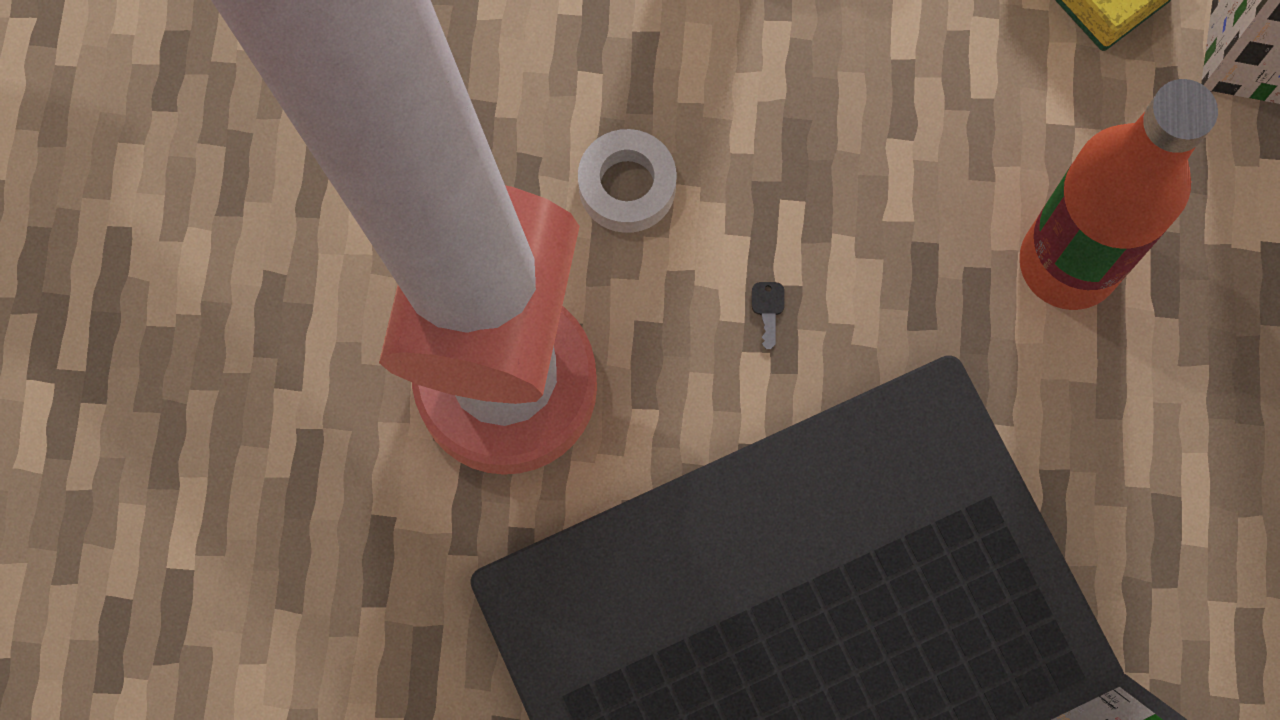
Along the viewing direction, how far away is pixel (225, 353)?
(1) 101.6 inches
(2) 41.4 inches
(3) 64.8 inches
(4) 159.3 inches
(2)
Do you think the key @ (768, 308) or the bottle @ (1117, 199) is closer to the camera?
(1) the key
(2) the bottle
(2)
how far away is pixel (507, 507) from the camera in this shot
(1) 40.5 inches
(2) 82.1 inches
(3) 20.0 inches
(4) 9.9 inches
(1)
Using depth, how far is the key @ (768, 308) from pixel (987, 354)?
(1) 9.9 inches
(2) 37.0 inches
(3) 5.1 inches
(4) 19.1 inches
(3)
